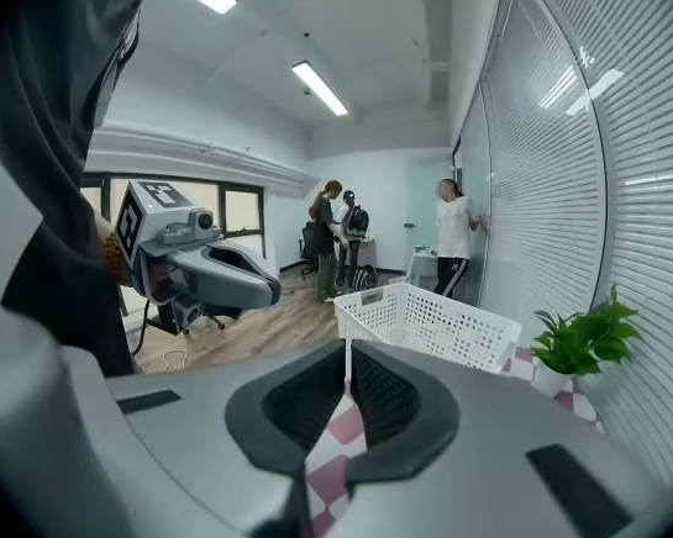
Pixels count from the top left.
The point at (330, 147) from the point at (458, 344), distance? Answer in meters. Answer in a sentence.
Going straight from the point at (330, 147) to the point at (458, 344) covers 4.42 m.
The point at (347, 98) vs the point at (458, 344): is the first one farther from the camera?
yes
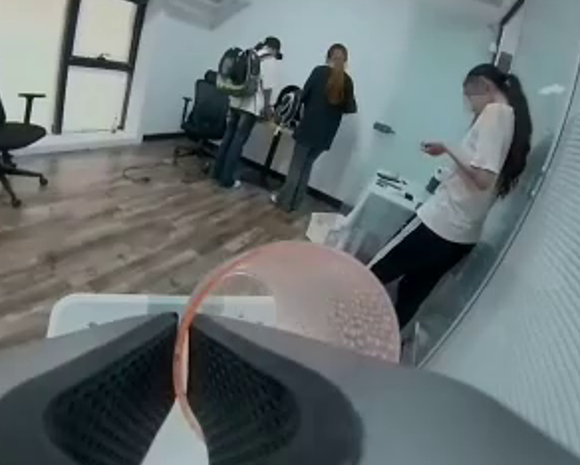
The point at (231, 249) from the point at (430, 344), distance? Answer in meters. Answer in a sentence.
Going straight from the point at (231, 249) to the point at (430, 344) covers 1.35 m.
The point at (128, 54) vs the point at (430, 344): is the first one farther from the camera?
yes
